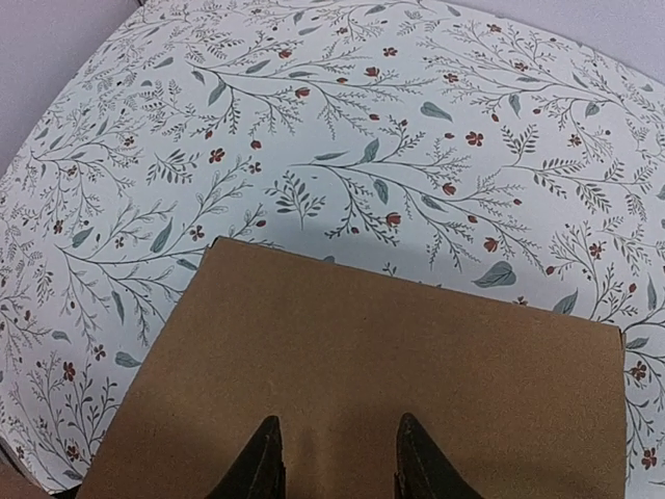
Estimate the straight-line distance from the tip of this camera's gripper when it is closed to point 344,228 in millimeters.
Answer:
189

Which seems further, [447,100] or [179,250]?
[447,100]

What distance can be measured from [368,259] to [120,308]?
21.7 centimetres

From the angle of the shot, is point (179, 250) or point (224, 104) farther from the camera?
point (224, 104)

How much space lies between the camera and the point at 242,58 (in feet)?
1.202

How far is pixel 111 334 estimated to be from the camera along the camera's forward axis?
26.0cm

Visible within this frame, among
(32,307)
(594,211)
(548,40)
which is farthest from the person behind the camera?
(548,40)

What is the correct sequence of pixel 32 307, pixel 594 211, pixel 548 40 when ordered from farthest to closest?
1. pixel 548 40
2. pixel 32 307
3. pixel 594 211

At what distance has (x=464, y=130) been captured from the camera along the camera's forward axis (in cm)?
29.2

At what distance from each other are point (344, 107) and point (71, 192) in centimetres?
32.2

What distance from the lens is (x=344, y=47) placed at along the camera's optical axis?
35.2 centimetres

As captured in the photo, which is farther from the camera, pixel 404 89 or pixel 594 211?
pixel 404 89

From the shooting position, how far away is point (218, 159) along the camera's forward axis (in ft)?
1.021

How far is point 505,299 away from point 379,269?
96mm

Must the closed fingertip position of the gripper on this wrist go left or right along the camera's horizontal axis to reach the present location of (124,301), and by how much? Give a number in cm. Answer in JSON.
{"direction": "left", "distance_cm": 18.4}

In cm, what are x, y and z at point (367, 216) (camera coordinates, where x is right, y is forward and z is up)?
(2.6, 27.1, 2.4)

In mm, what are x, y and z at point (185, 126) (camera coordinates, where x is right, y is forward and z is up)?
(-156, 336, 127)

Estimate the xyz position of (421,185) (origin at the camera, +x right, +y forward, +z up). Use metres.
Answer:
(0.070, 0.276, 0.050)

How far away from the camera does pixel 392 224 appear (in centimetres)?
26.7

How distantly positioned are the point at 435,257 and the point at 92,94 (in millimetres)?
505

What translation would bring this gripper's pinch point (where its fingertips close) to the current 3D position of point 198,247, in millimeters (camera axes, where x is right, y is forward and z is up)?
(-113, 186, 52)

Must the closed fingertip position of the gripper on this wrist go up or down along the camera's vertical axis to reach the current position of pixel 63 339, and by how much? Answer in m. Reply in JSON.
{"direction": "down", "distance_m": 0.035}

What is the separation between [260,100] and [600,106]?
1.202 feet

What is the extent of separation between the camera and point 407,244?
259 millimetres

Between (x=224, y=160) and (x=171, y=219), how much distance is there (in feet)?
0.238

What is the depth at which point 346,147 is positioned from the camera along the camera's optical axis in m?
0.298

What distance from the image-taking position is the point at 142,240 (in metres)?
0.290
